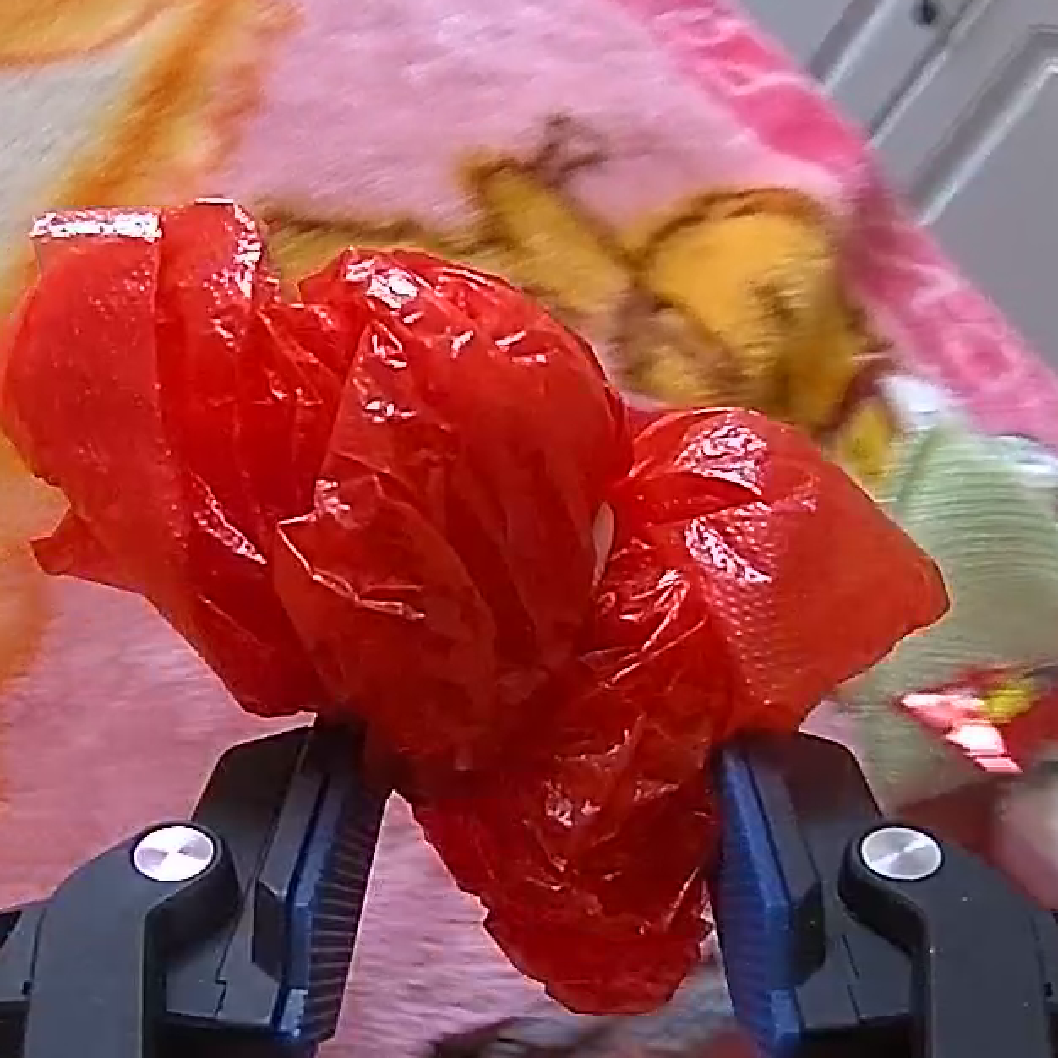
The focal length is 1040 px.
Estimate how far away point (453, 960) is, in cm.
15.0
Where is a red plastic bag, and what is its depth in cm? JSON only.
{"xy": [377, 487], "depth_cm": 8.5}
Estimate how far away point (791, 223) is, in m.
0.33
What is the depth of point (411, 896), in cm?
15.5
